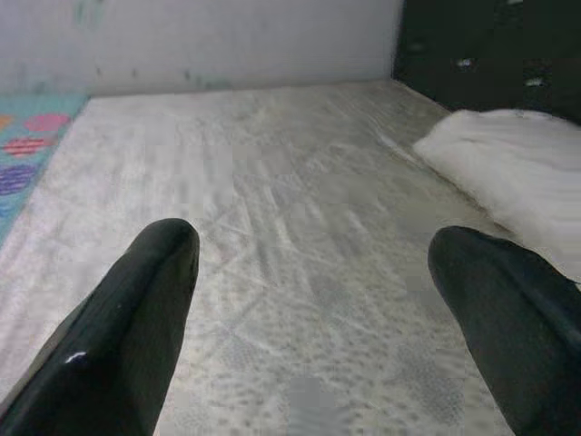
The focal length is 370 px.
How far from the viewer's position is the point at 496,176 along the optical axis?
69.5 centimetres

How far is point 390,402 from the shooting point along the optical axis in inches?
16.91

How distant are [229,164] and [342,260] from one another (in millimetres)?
404

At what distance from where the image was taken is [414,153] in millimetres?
972

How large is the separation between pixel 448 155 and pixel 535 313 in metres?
0.819

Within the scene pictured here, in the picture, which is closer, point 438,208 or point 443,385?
point 443,385

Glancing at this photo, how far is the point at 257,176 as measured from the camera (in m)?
0.844

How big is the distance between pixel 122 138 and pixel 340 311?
0.780 m

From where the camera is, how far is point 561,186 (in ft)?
1.944

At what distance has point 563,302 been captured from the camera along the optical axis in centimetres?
6.4

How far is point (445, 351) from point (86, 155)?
0.887 meters

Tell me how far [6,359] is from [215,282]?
0.903 ft

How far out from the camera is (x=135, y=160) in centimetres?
89.1

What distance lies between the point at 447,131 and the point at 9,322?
35.03 inches

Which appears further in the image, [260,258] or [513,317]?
[260,258]

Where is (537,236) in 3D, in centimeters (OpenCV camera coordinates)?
(40.8, 3.1, 61.3)

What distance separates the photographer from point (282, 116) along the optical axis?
3.780 ft

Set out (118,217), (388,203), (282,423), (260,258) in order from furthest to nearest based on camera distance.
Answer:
(388,203), (118,217), (260,258), (282,423)

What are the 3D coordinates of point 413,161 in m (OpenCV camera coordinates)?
(0.305, -0.145, 0.939)

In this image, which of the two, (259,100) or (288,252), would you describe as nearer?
(288,252)

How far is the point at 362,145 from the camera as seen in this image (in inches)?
39.33

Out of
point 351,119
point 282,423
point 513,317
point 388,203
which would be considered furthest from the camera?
point 351,119

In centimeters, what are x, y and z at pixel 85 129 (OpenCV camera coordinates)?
(-58.5, -25.0, 103.2)
